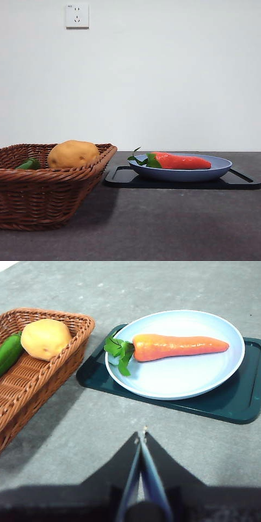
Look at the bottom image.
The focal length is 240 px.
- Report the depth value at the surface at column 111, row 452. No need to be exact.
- The depth is 287 millimeters.
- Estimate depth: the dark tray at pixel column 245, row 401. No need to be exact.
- It's about 292 millimeters away.
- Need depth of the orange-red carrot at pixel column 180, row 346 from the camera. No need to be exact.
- I'd estimate 346 millimeters.
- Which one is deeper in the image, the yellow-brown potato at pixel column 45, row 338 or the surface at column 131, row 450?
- The farther one is the yellow-brown potato at pixel column 45, row 338.
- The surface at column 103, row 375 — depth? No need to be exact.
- Roughly 371 millimeters.
